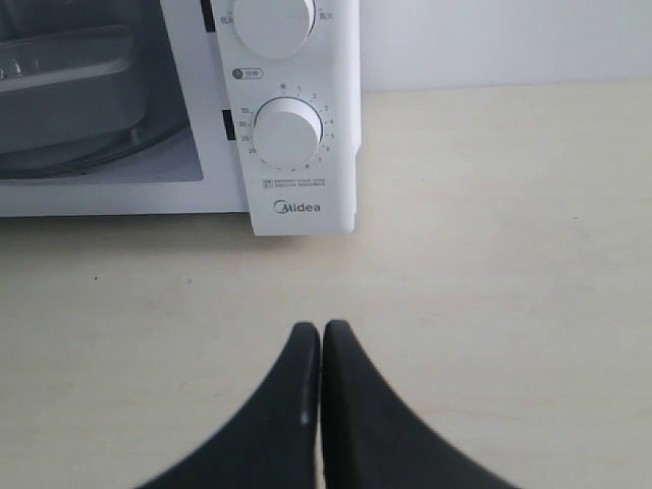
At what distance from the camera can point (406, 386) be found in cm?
30.3

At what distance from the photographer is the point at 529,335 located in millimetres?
328

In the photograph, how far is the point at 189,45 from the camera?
1.030 ft

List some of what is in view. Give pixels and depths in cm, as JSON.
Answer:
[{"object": "container", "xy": [61, 97], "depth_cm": 43.0}, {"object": "dial panel", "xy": [287, 133], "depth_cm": 32.9}]

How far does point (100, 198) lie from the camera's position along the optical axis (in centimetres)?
42.8

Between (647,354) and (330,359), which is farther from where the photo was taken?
(647,354)

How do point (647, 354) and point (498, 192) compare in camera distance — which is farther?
point (498, 192)

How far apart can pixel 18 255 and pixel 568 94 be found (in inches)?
24.42

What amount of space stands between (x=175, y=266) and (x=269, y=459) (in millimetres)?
361

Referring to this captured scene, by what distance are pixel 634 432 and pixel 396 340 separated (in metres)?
0.14

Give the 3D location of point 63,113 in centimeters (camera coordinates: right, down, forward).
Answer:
(-22.5, -9.5, 43.8)

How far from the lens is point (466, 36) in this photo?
0.61 m

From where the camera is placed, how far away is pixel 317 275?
0.39 m

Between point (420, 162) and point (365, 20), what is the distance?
21.4 cm

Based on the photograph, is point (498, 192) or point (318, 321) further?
point (498, 192)

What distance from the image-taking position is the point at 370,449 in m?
0.07

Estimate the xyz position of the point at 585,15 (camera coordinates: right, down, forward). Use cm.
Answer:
(30.5, -24.3, 59.2)

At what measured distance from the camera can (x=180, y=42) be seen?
31.3 cm
